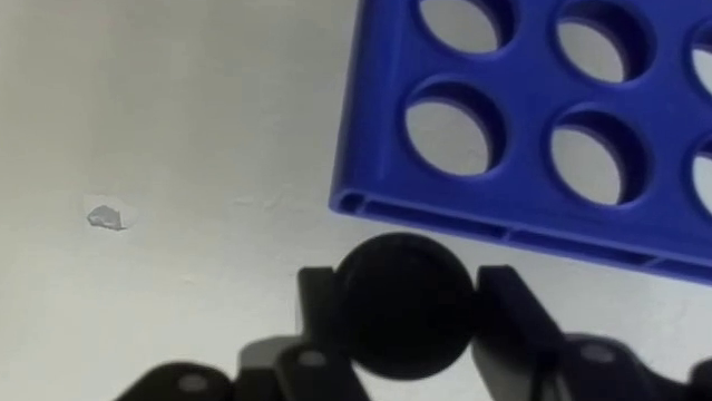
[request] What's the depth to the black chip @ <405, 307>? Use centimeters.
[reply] about 17.0 centimeters
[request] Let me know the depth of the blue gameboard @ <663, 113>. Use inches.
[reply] about 8.1 inches
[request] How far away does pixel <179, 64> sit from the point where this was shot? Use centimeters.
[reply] about 31.9 centimeters
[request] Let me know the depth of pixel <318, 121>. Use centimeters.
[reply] about 32.8 centimeters
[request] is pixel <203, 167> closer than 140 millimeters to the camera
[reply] nope
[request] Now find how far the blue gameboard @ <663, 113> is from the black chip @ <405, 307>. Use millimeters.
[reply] about 84 millimeters
